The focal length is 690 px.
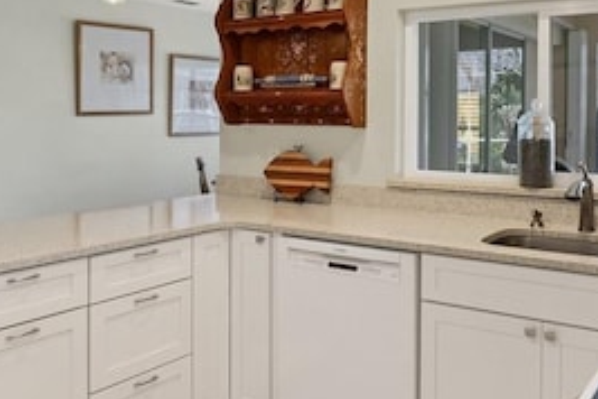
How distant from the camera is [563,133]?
281 centimetres

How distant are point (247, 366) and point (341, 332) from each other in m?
0.51

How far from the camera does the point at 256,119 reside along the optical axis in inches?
141

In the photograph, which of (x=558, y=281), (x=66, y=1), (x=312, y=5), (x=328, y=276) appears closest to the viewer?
(x=558, y=281)

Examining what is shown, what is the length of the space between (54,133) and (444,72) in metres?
3.68

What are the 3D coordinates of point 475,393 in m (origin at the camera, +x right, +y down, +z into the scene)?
(0.58, 0.61, 2.34)

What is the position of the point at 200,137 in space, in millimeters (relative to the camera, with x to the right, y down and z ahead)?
(-992, -654, 7143)

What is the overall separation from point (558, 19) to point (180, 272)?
1811 mm

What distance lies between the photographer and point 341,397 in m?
2.65

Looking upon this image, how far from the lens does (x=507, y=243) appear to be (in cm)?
262

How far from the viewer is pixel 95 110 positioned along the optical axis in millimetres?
6016

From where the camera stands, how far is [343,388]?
2636 mm

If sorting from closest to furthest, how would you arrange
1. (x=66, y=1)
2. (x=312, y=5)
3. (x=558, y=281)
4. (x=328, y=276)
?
(x=558, y=281) < (x=328, y=276) < (x=312, y=5) < (x=66, y=1)

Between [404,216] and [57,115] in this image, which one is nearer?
[404,216]

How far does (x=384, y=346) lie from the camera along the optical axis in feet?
8.20

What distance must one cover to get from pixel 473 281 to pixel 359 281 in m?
0.43

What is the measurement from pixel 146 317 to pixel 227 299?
1.32 ft

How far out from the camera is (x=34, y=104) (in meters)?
5.54

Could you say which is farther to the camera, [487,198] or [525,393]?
[487,198]

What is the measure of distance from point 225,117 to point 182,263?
3.95 feet

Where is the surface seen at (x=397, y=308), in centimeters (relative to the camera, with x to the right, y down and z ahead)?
(34, 36, 245)

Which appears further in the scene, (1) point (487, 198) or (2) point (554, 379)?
(1) point (487, 198)

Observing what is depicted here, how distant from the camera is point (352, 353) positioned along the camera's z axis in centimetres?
259
